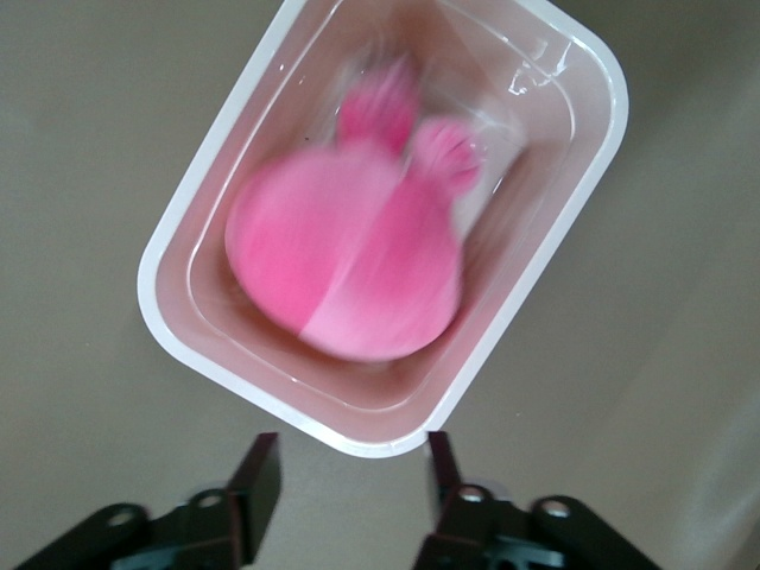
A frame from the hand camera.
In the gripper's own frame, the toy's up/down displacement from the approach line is 6.7 centimetres up.
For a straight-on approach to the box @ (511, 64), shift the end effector 11.6 centimetres to the right and 21.3 centimetres up.
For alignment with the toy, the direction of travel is left.
